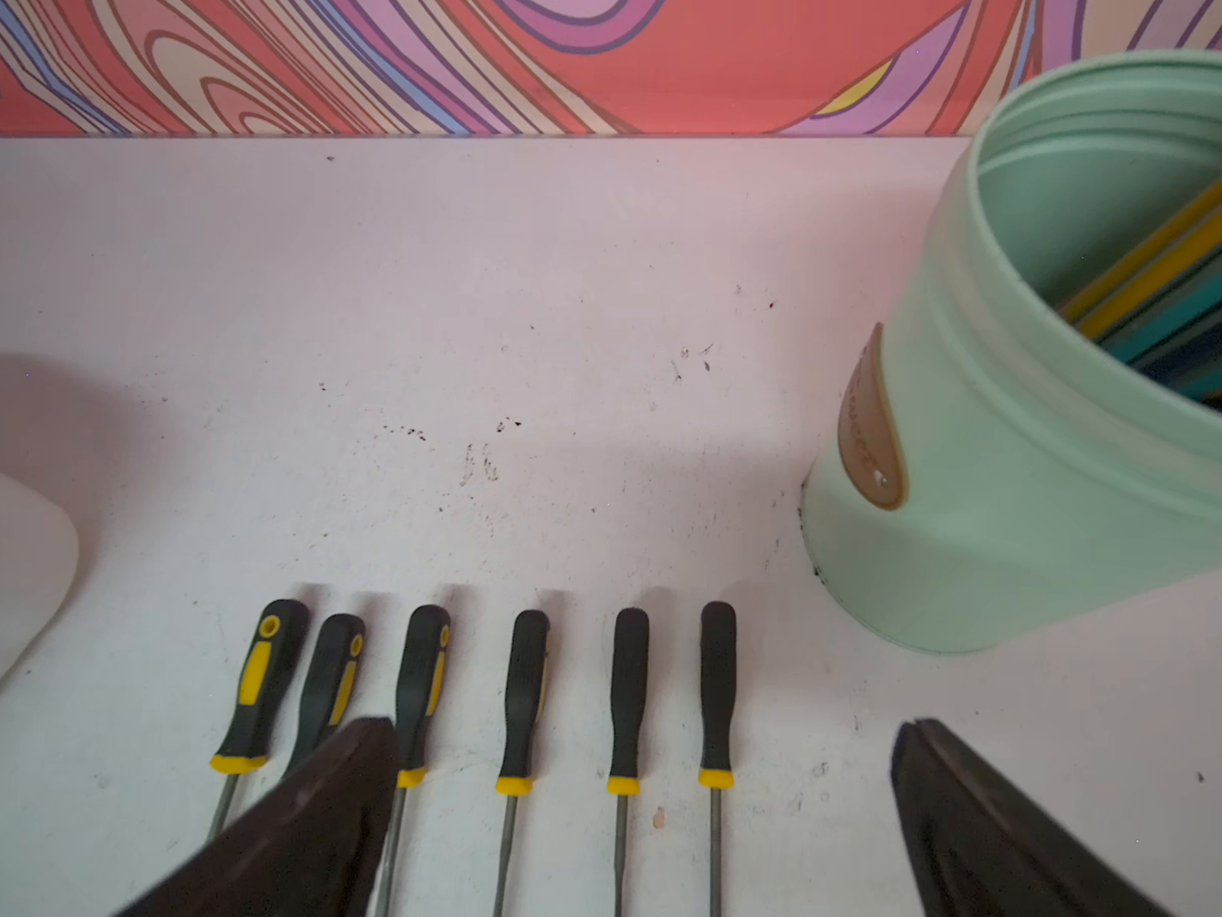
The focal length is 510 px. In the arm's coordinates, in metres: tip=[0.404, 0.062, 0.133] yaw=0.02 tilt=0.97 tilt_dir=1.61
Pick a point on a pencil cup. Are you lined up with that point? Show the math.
Pencil cup: pixel (1023, 485)
Going straight down, the gripper lands at: (667, 758)
Gap right in the image ≈ 0.081 m
Gap up in the image ≈ 0.048 m
Image right, in the arm's axes = (cos(yaw), sin(yaw)) = (cos(0.02), sin(0.02)) = (1.000, 0.020)
Image up, in the arm's axes = (-sin(yaw), cos(yaw)) = (-0.020, 1.000)
Move = gap right × image right + gap up × image up = 0.081 × (1.000, 0.020) + 0.048 × (-0.020, 1.000) = (0.080, 0.050) m
New position = tip + move = (0.404, 0.062) + (0.080, 0.050) = (0.484, 0.112) m
Length of the move = √(0.080² + 0.050²) = 0.094 m
Lined up (within 0.02 m)? 0.094 ≥ 0.02, so no
